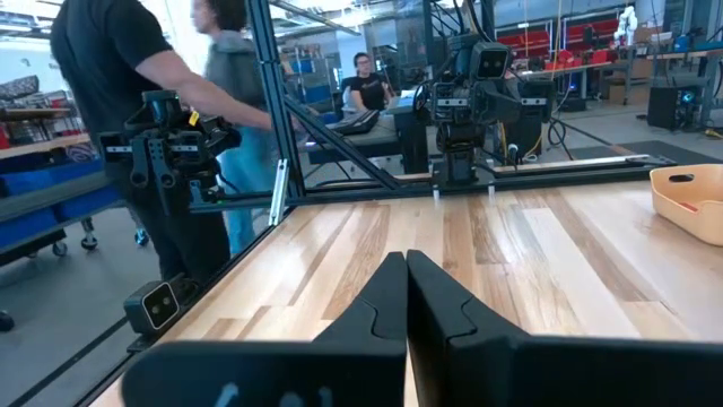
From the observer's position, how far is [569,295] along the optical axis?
0.391 metres

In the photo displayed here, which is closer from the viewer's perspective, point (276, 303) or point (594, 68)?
point (276, 303)

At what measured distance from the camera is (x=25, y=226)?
8.223 ft

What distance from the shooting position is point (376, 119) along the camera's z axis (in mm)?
1339

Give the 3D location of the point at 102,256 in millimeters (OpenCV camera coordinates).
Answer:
(-2254, 421, 3087)

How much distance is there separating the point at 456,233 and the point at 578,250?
0.548 ft

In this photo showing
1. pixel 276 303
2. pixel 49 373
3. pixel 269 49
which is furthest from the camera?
pixel 49 373

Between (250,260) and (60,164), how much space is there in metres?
3.248

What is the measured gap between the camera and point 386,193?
77.3 cm

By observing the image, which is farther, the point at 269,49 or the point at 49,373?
the point at 49,373

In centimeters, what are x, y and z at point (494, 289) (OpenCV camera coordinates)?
(14.5, 9.5, 41.8)

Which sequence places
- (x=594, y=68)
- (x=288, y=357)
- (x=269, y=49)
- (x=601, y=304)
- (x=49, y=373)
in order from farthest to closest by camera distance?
(x=594, y=68) > (x=49, y=373) > (x=269, y=49) > (x=601, y=304) > (x=288, y=357)

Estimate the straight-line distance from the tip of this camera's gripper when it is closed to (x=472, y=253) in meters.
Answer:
0.418

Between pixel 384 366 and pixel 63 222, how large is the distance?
355.4cm

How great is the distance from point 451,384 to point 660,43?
5413 mm

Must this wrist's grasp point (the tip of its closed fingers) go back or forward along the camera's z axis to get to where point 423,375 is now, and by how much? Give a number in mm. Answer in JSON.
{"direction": "back", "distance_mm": 29}

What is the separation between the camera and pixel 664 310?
1.147 ft

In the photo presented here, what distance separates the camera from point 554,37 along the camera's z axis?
419.1 centimetres

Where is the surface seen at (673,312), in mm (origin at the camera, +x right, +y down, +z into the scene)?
(291, 101, 345)

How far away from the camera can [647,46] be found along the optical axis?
4091 millimetres

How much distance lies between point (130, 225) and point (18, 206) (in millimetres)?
1336

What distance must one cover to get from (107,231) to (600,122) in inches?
226.68

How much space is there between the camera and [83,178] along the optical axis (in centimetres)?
295.2

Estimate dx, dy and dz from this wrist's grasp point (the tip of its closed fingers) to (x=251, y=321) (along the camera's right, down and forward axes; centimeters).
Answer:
(-14.6, 11.6, 31.8)

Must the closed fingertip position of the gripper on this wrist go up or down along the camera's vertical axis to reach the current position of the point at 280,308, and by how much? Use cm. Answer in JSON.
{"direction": "down", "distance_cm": 10.5}

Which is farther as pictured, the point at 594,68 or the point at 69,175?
the point at 594,68

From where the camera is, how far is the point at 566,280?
0.415 metres
